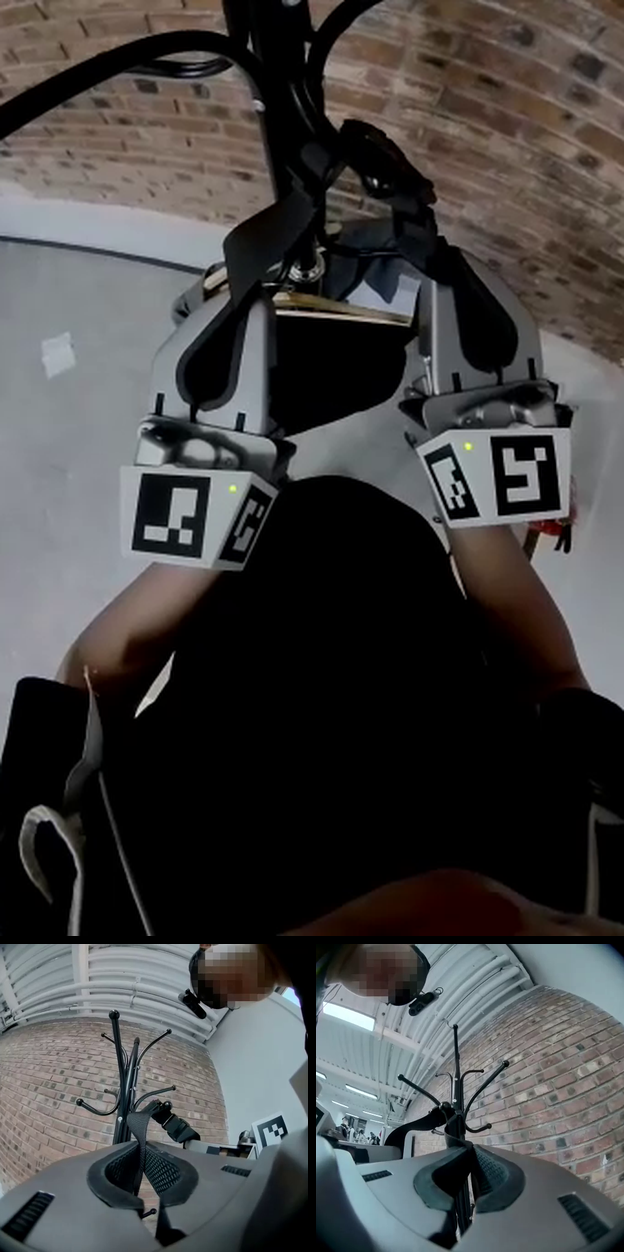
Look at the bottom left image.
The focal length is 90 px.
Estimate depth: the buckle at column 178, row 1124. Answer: 19.4 centimeters
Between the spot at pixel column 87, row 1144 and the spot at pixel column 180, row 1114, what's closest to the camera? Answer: the spot at pixel column 87, row 1144
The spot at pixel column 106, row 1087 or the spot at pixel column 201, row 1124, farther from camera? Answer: the spot at pixel column 201, row 1124
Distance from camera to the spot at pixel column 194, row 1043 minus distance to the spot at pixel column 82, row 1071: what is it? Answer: 67.4 centimeters
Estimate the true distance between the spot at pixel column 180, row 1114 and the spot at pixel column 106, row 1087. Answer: 53.2 centimeters
